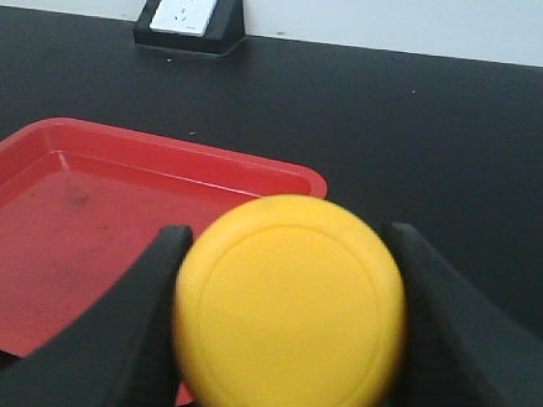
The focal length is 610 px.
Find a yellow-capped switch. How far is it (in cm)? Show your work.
Pixel: (287, 319)
Endpoints: (173, 314), (405, 314)
Apparent span = 405 - 173 = 232 px
Real span ≈ 3.8 cm
Depth = focal length · real span / apparent span = 610 · 3.8 / 232 = 10.0 cm
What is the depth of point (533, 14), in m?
0.813
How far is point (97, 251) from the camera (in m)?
0.512
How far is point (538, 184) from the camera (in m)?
0.599
